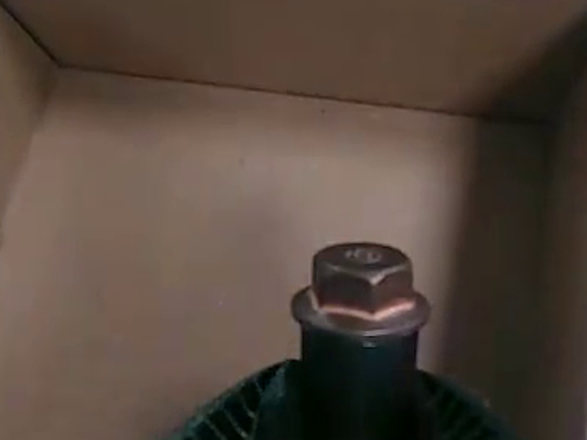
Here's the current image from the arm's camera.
What's the 3D distance the black sleeve at (x=357, y=413) to the copper bolt at (x=360, y=290)? Report lengths in millimetres. Roughly is fine. Say it as you would aloud.
Twenty-one millimetres.

What's the distance from my viewpoint to the copper bolt at (x=360, y=290)? Report lengths in millimetres. Roughly is fine. Say it as you would aloud.
One hundred thirteen millimetres.

Range to pixel (x=520, y=244)? Report lengths in millimetres. Roughly is fine. Say it as you would aloud.
One hundred seventy-four millimetres.

What's the z-distance of pixel (x=527, y=173) from the camera? Report lengths in millimetres. Roughly is fine. Say it as you would aloud.
One hundred eighty-two millimetres.

Which one is more distant from the lens: the black sleeve at (x=357, y=413) or the cardboard box at (x=251, y=172)?
The cardboard box.

